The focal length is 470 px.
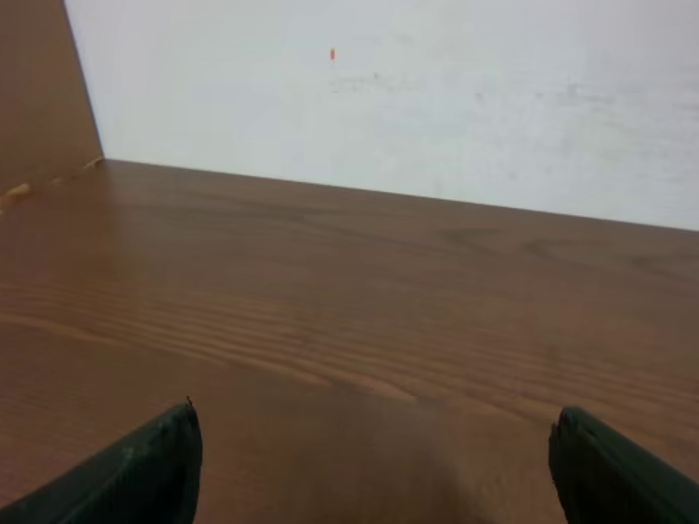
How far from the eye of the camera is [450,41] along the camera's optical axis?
20.00 inches

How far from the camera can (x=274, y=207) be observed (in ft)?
1.873

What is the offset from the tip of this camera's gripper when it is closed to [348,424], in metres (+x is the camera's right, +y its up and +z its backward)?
(-0.005, -0.070, -0.207)

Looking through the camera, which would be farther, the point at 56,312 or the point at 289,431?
the point at 56,312

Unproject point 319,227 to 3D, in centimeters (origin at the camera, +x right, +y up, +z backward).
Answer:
(-3.2, 3.8, -52.8)

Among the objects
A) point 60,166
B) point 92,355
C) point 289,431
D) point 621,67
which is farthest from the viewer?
point 60,166

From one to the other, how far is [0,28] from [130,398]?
48.1 cm

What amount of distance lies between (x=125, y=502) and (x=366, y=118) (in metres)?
0.547

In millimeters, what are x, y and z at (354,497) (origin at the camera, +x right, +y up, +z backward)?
(3, -130, -260)

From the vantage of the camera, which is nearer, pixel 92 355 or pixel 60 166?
pixel 92 355

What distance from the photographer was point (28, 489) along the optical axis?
26.3 centimetres

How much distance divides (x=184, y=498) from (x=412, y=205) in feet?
1.686

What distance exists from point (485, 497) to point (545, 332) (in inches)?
6.45

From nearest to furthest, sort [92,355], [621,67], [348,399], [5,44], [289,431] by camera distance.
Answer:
[289,431] < [348,399] < [92,355] < [621,67] < [5,44]

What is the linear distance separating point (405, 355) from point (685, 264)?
33.6 centimetres

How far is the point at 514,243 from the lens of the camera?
0.503 meters

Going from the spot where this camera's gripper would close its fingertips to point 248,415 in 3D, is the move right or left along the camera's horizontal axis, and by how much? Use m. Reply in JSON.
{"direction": "left", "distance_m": 0.070}

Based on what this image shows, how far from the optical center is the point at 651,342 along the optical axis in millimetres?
367

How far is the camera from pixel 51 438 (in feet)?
0.961

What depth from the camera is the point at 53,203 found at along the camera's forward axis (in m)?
0.576

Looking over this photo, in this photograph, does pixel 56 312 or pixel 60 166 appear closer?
pixel 56 312

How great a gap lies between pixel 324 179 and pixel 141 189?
9.06 inches

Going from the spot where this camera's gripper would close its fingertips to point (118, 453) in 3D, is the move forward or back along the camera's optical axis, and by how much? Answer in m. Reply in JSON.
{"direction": "back", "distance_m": 0.022}

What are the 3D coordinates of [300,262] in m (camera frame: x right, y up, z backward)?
(-0.047, -0.001, -0.468)

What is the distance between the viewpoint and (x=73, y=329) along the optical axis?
378mm

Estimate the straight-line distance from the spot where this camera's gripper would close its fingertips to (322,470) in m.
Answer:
0.200

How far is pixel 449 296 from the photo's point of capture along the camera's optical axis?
1.382ft
